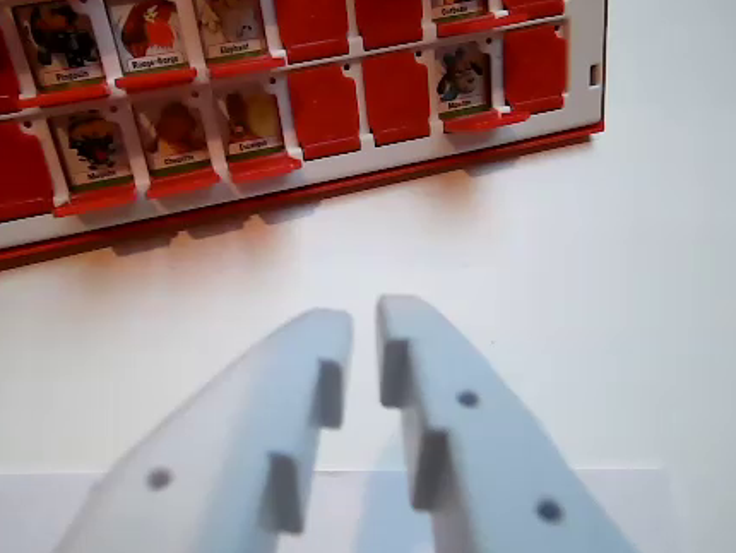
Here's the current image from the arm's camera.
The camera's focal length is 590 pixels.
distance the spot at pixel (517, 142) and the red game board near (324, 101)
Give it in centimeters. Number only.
9.2
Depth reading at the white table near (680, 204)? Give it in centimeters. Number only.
27.7
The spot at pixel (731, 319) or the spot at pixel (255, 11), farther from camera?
spot at pixel (731, 319)
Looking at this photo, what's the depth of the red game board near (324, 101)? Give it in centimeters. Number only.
23.9
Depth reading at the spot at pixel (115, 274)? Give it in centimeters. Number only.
23.4
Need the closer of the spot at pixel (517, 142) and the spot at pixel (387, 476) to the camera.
spot at pixel (387, 476)
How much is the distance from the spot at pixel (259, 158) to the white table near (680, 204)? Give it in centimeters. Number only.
18.6
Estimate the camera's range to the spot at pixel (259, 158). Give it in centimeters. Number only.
24.0
